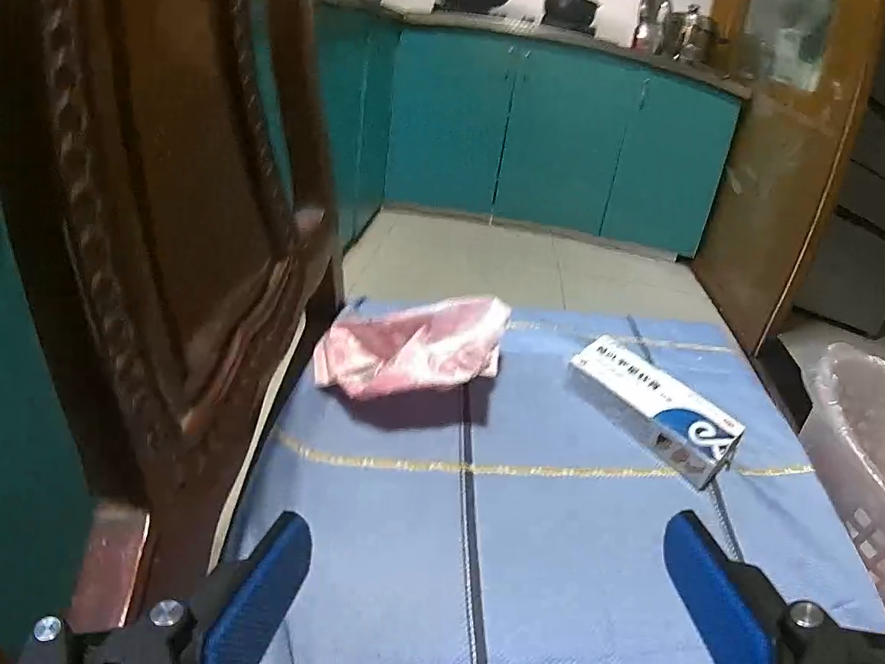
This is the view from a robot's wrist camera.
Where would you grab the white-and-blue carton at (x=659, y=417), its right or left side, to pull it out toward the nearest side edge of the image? right
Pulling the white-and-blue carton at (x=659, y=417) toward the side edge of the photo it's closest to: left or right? right
